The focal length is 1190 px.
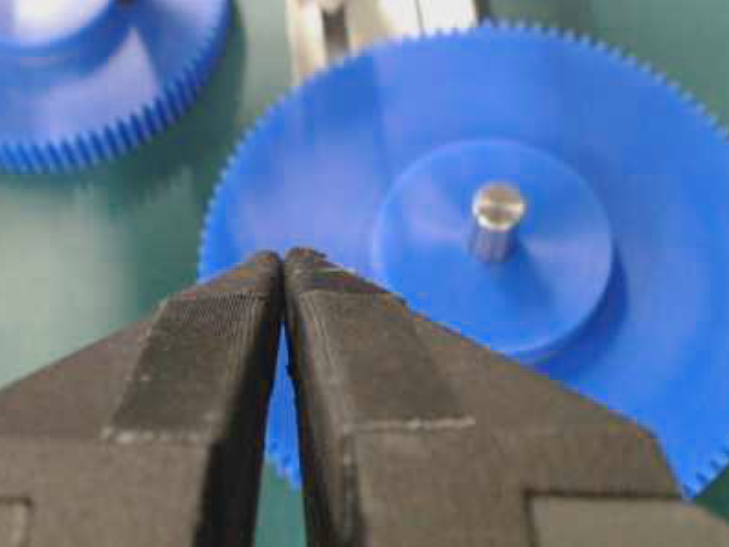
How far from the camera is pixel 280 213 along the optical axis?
0.30 metres

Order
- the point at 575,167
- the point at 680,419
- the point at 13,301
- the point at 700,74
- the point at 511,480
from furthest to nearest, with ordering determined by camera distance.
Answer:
the point at 700,74 → the point at 13,301 → the point at 575,167 → the point at 680,419 → the point at 511,480

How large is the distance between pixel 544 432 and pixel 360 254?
0.21 metres

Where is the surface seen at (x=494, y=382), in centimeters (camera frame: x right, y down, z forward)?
(1.0, 0.9, 9.7)

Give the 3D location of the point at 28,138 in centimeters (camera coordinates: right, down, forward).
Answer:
(-10.0, -4.0, 35.0)

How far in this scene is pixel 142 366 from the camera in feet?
0.33

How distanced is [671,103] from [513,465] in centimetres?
24.9

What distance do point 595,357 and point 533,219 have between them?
3.6 centimetres

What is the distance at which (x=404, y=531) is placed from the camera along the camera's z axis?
0.240 feet

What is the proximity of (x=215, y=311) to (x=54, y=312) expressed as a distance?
232 millimetres

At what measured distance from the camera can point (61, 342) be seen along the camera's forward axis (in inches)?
13.38

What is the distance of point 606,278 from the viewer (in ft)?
0.93

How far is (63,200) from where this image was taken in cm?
35.9

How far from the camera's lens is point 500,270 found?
0.28 m

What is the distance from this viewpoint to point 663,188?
0.30 metres

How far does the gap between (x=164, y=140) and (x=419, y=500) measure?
0.999ft

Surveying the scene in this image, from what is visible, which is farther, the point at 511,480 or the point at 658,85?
the point at 658,85

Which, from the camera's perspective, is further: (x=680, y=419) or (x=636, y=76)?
(x=636, y=76)

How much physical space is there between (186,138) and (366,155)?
0.08 metres

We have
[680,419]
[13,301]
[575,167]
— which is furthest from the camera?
[13,301]

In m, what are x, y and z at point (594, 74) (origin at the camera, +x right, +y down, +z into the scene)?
(0.060, -0.052, 0.316)

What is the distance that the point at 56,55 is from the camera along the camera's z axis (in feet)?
1.17

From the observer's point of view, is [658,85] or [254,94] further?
[254,94]
